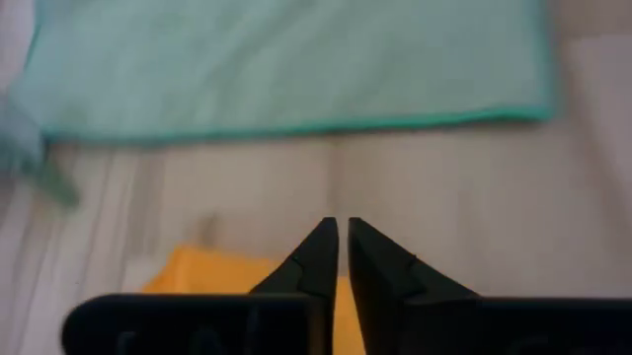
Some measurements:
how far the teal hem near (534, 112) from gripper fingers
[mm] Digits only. 128
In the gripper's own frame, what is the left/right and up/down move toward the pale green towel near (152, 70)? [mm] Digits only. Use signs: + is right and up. (-136, 52)
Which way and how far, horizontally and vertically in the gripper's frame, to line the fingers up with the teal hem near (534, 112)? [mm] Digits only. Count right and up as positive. (102, 33)
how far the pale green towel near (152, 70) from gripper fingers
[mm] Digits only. 214
